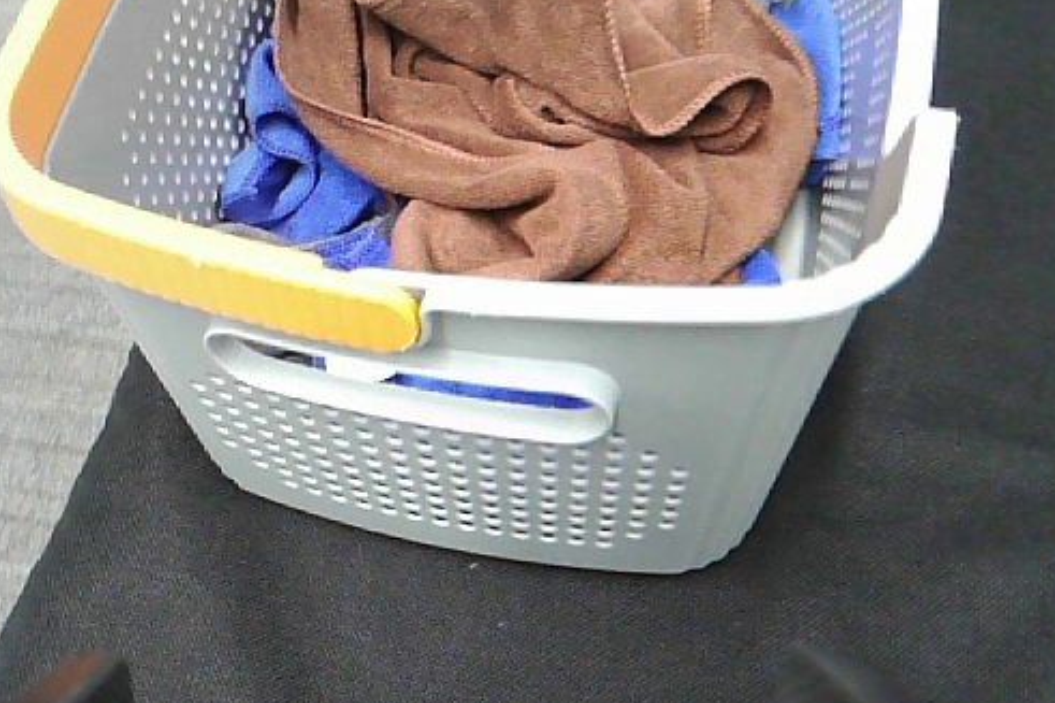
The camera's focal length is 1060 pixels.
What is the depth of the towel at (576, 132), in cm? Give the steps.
Actual size ≈ 20.4 cm
Endpoints: (314, 132), (815, 132)
Size in pixels = 815 - 314 = 501 px
Depth = focal length · actual size / size in pixels = 1060 · 20.4 / 501 = 43.2 cm
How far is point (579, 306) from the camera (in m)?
0.249
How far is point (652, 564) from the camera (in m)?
0.398
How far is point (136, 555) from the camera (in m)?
0.439
